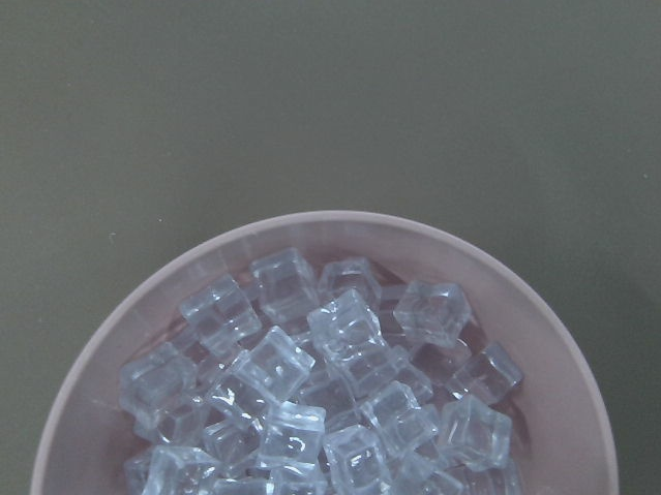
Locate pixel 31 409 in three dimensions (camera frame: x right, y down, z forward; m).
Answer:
(-0.154, 0.084, 0.246)

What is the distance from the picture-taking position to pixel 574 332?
0.903 ft

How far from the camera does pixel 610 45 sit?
0.941 feet

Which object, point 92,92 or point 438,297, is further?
point 92,92

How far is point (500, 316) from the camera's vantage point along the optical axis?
0.204 m

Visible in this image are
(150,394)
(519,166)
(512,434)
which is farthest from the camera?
(519,166)

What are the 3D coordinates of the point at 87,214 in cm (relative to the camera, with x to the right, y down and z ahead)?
(-12.8, -1.7, 25.4)

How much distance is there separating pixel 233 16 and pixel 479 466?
0.850 ft

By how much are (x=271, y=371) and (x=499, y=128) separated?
0.614ft

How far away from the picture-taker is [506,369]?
0.208m

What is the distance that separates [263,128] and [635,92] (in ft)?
0.730

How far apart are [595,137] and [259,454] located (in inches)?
9.96

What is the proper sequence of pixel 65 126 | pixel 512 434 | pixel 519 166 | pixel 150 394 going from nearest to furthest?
1. pixel 150 394
2. pixel 512 434
3. pixel 65 126
4. pixel 519 166

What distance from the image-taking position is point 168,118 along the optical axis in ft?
0.857

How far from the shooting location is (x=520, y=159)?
0.278m

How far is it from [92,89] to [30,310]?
121mm

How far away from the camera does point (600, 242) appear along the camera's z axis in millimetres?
280

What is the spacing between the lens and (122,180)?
10.12 inches

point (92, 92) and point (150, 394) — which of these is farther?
point (92, 92)

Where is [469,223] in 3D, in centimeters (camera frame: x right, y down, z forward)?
(7.9, -1.4, 27.3)

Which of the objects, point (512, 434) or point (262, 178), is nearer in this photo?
point (512, 434)

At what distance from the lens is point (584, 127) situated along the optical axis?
0.283 m

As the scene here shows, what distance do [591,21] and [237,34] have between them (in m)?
0.209
